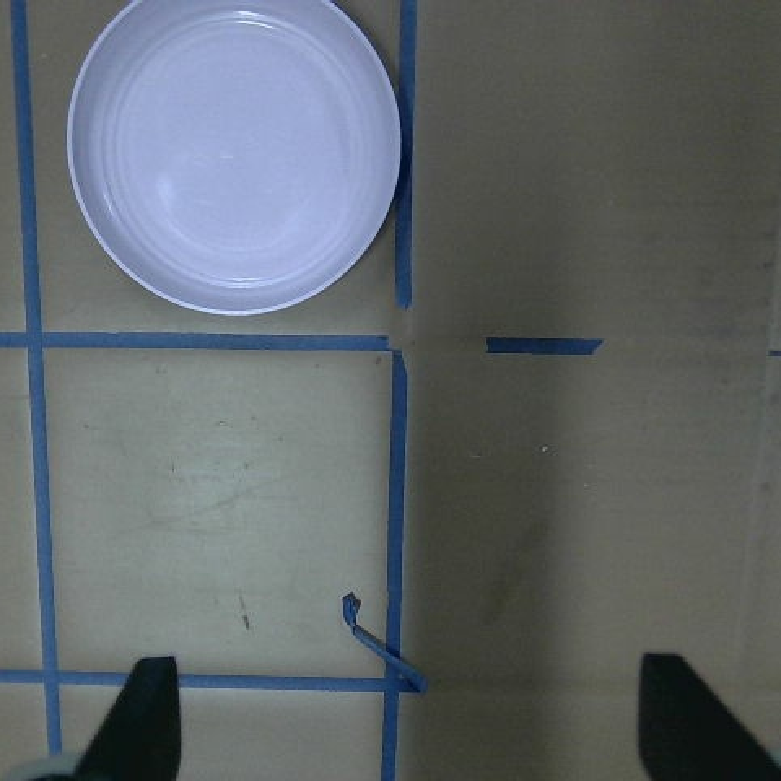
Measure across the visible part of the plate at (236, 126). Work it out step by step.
Real span ~ 19.9 cm
Edge pixels: (69, 157), (399, 157)
Apparent span = 399 - 69 = 330 px
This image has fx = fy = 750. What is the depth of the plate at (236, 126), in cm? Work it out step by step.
Depth = focal length * real span / apparent span = 750 * 19.9 / 330 = 45.2 cm
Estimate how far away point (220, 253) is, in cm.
47.6
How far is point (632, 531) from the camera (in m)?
0.508
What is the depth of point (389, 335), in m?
0.489
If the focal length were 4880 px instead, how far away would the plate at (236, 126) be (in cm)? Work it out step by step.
Depth = focal length * real span / apparent span = 4880 * 19.9 / 330 = 294.3 cm
